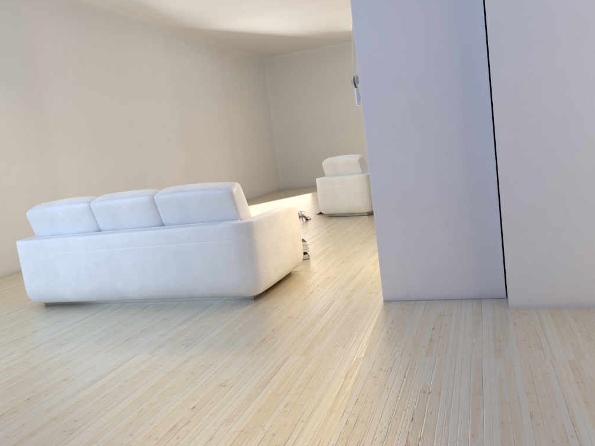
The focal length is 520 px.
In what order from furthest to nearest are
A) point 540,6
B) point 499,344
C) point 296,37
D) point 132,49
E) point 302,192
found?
1. point 302,192
2. point 296,37
3. point 132,49
4. point 540,6
5. point 499,344

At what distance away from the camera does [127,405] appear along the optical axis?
2257 millimetres

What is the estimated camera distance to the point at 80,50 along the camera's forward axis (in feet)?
24.6

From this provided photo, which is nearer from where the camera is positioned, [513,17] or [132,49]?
[513,17]

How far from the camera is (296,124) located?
14060 mm

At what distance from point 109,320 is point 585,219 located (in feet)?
9.93

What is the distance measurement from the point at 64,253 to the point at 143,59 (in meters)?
5.82

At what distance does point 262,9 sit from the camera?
30.7 feet

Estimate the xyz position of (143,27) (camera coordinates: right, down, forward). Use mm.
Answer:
(-2655, -3380, 8986)

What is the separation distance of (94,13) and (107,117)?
1.55 m

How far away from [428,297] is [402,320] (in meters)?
0.37

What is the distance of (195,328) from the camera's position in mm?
3194

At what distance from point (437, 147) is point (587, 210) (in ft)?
2.77

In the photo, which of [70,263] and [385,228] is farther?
[70,263]

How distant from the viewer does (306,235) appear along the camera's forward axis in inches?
245

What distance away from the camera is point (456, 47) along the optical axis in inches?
113

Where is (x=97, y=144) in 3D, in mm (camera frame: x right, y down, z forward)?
(-2949, -1167, 7692)

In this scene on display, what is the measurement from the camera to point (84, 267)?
13.1ft

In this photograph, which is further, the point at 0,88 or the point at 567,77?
the point at 0,88

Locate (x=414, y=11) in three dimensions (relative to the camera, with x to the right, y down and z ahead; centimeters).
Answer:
(66, -118, 291)

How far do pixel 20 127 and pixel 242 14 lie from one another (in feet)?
15.5

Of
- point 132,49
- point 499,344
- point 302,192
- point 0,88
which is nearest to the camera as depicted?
point 499,344

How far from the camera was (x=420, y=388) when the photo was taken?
81.4 inches
